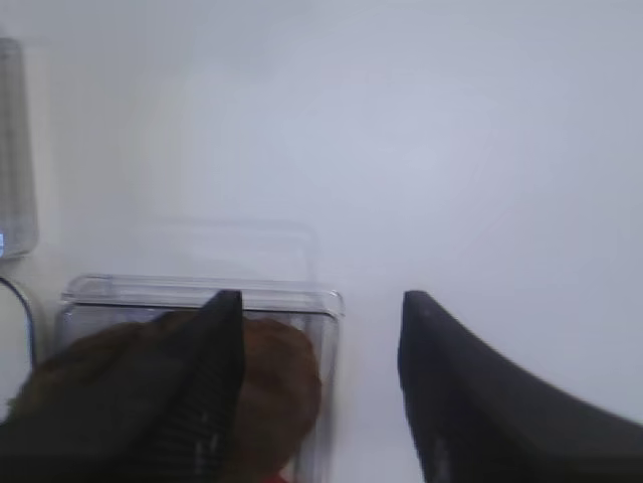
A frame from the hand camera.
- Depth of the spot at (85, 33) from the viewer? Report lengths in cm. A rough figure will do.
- About 28cm
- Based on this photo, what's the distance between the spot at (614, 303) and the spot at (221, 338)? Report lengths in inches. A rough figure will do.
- About 10in
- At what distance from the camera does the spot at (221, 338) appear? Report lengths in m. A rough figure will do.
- About 0.10m
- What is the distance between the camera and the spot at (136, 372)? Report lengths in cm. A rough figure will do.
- About 8cm
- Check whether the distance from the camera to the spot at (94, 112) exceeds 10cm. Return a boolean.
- True
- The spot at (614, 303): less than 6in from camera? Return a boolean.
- False
